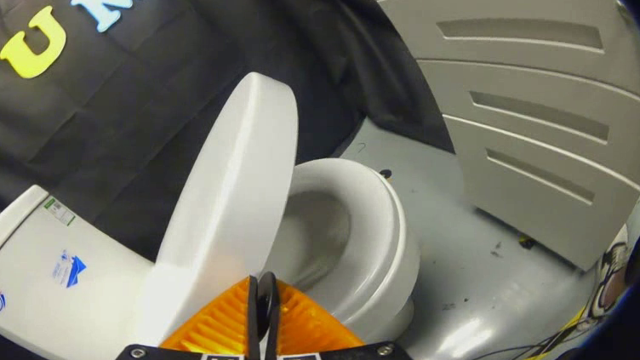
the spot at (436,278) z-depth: 52 cm
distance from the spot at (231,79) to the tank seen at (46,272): 88 cm
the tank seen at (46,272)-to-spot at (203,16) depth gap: 56 cm
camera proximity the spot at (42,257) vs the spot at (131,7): The spot at (42,257)
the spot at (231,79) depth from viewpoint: 88 cm
